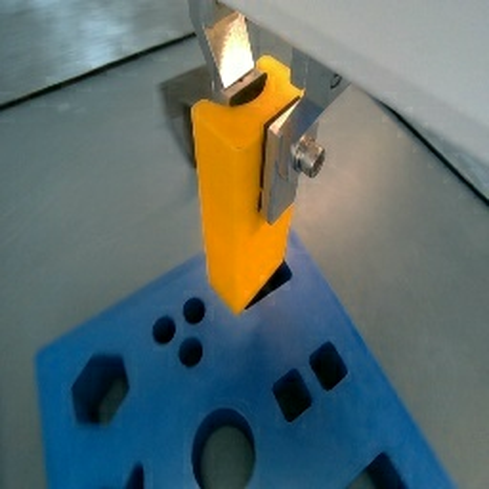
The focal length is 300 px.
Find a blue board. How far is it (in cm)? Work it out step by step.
Pixel: (293, 373)
Edges: (37, 361), (375, 361)
Apparent size = 375 - 37 = 338 px
True size ~ 25.8 cm
Distance = focal length * true size / apparent size = 300 * 25.8 / 338 = 22.9 cm
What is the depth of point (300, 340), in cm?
23.3
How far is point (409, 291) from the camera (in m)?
0.30
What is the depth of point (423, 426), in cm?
24.9
